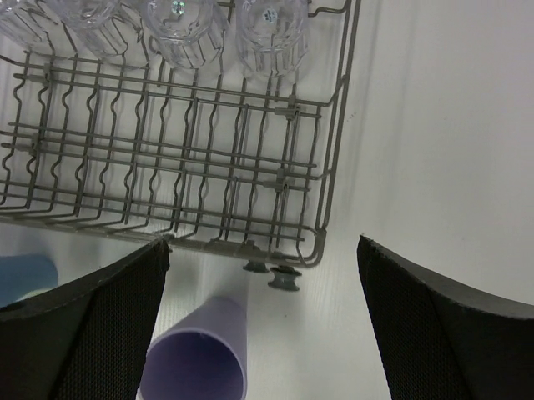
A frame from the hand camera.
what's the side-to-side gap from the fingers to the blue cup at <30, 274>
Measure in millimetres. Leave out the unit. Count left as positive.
247

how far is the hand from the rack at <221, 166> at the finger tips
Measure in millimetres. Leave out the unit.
239

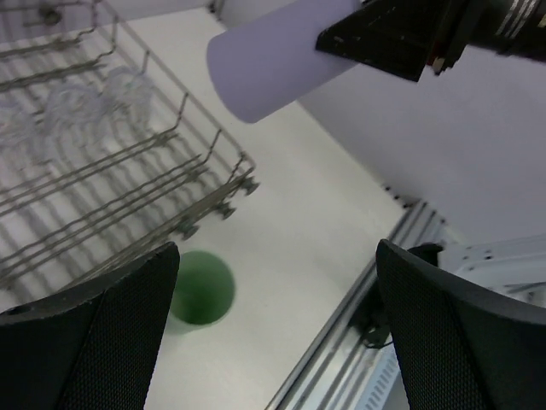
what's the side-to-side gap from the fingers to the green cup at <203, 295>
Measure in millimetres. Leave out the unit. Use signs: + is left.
92

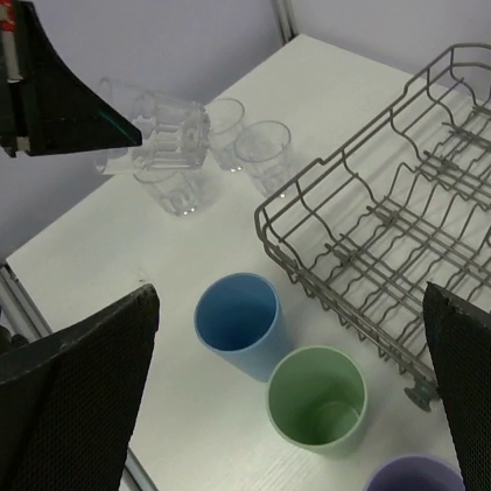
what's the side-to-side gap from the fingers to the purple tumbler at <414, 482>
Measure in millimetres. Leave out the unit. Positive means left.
-106

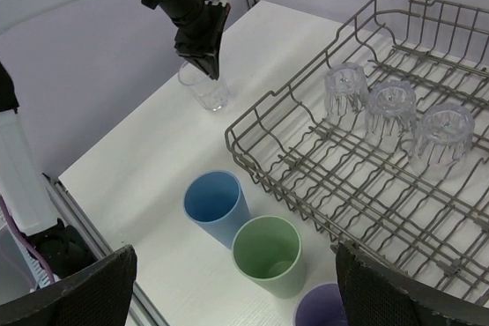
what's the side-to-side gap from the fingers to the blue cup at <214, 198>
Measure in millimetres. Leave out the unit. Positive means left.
34

